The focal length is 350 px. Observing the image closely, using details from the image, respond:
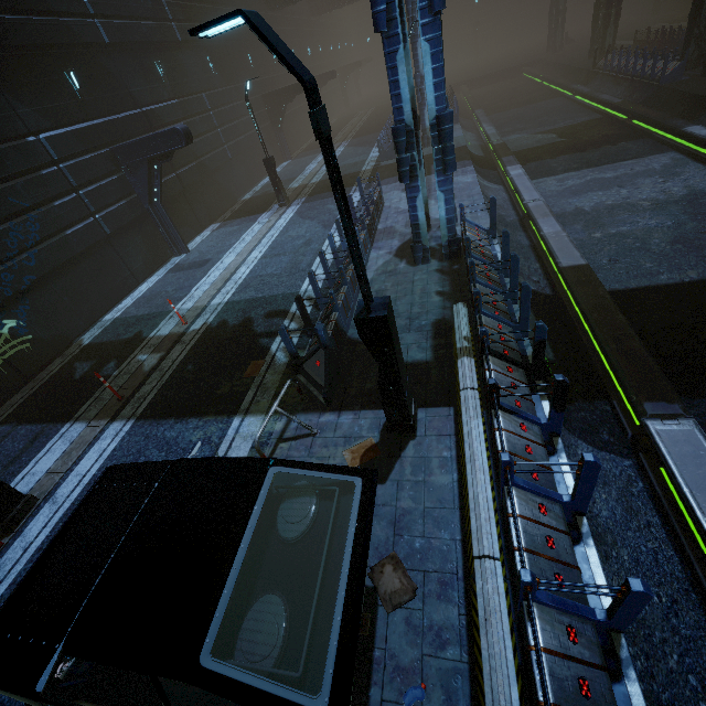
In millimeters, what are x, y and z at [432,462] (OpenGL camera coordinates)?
(1274, -1748, -5621)

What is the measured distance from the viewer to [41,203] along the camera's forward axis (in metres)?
12.2

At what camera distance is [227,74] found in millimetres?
24047

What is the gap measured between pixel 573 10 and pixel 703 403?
8097 centimetres

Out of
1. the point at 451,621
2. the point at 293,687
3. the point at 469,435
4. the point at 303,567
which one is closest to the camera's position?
the point at 293,687

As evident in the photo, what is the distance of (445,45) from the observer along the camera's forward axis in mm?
62031

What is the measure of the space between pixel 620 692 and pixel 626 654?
385 millimetres

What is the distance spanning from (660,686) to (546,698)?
86.6 inches

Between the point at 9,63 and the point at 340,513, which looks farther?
the point at 9,63

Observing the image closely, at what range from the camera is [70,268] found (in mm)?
13031

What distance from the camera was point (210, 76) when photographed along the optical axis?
2214cm

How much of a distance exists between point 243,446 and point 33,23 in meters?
17.0

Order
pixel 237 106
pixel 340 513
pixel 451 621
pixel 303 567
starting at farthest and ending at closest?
pixel 237 106, pixel 451 621, pixel 340 513, pixel 303 567

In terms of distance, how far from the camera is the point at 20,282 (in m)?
11.3

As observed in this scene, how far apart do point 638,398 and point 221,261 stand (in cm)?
1496

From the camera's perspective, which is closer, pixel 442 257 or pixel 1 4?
pixel 442 257

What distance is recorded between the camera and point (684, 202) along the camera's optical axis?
11.5 meters

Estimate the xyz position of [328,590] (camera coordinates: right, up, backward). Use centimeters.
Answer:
(-21, -197, -292)

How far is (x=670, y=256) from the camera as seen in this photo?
31.7 feet

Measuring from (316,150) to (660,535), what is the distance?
34.2 m

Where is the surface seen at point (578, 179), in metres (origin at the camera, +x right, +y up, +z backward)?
(9.61, 7.40, -15.04)

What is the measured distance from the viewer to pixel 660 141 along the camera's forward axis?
15742 millimetres

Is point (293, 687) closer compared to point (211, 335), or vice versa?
point (293, 687)
